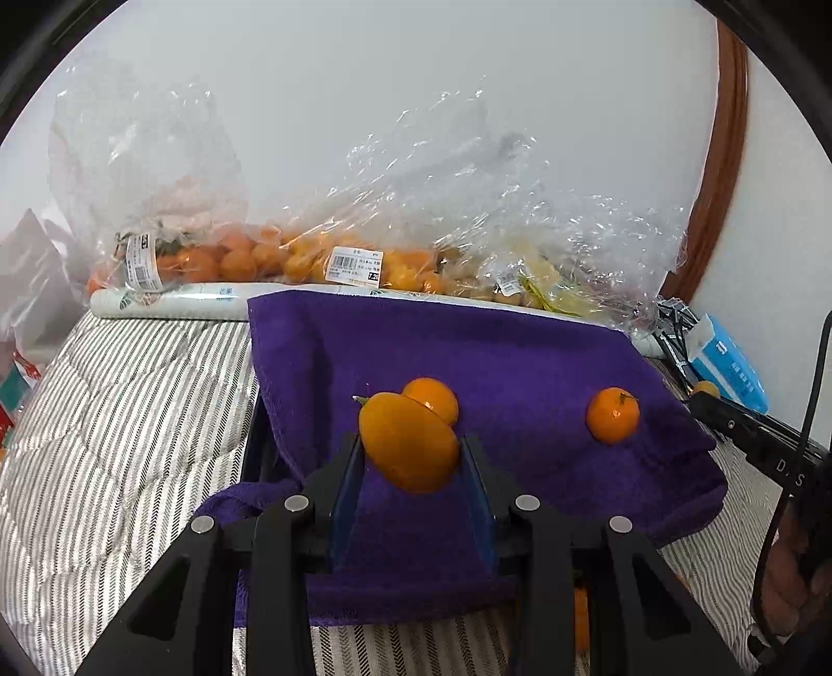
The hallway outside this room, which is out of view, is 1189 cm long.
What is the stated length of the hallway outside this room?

The stated length of the hallway is 1189 cm.

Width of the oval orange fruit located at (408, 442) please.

1.1 inches

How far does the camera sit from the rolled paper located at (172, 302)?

8.7 inches

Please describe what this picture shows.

A gripper holds an orange fruit above a purple cloth, with more round orange fruits on the cloth and clear plastic bags of fruit behind it.

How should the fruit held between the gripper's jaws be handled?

Gently, without squeezing hard.

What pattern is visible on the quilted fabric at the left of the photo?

The fabric has narrow dark stripes on a pale background.

